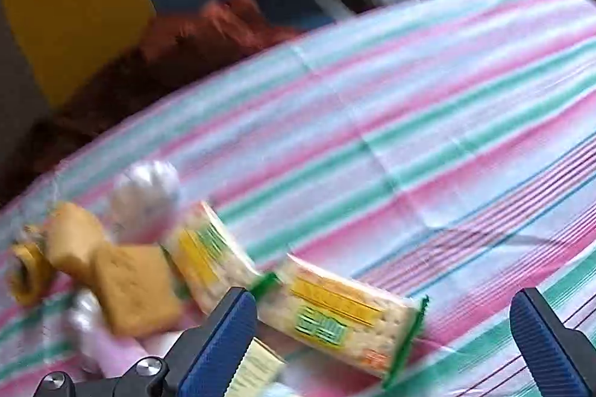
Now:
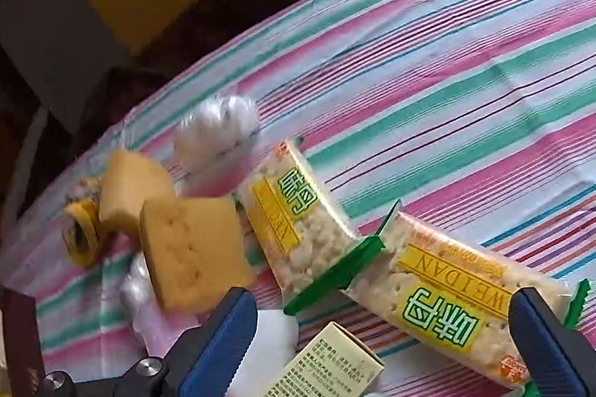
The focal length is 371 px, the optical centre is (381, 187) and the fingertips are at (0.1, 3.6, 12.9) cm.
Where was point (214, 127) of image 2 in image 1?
[145, 188]
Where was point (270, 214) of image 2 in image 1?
[193, 258]
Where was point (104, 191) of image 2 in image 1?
[51, 236]
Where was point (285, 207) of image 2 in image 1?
[204, 252]
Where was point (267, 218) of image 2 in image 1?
[190, 261]
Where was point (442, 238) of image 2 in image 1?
[320, 272]
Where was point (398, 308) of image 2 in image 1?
[289, 321]
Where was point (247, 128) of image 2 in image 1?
[171, 190]
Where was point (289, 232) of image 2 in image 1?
[208, 271]
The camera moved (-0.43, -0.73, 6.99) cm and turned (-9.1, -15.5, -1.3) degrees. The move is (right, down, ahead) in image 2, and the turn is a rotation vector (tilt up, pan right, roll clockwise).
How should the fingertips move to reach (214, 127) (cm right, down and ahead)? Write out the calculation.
Match in image 1: (145, 188)
Lens distortion: too large to triangulate
Depth ~ 24.8 cm
Right of the camera ~ -12.1 cm
Down from the camera ~ -4.3 cm
From the fingertips = (right, down, depth) - fingertips = (-12.1, -4.3, 24.8) - (0.1, 3.6, 12.9) = (-12.2, -7.9, 11.9) cm
Between the fingers? no
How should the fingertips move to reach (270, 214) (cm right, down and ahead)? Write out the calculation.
Match in image 1: (193, 258)
Lens distortion: too large to triangulate
Depth ~ 20.3 cm
Right of the camera ~ -6.3 cm
Down from the camera ~ 1.5 cm
From the fingertips = (right, down, depth) - fingertips = (-6.3, 1.5, 20.3) - (0.1, 3.6, 12.9) = (-6.4, -2.1, 7.4) cm
Between the fingers? no
